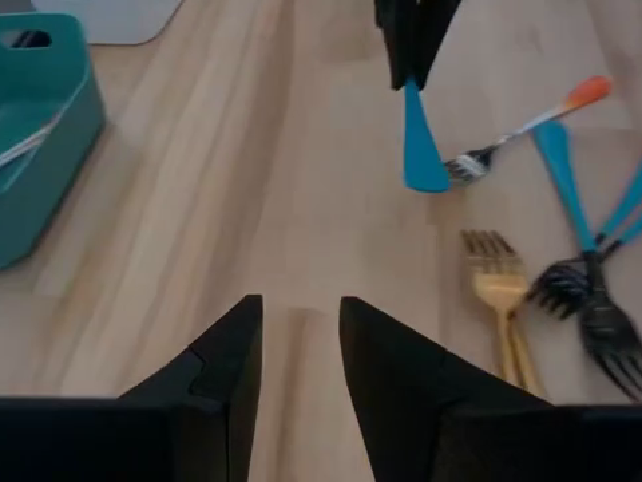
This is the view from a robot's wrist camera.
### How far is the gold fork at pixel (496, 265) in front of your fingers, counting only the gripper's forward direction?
4.6 inches

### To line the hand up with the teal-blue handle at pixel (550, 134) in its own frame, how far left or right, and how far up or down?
7.2 inches right and 1.0 inches up

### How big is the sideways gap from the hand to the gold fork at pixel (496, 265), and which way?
4.4 inches right

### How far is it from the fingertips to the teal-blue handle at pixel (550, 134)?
11.0 inches

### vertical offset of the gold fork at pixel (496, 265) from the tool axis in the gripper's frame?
1.3 inches down

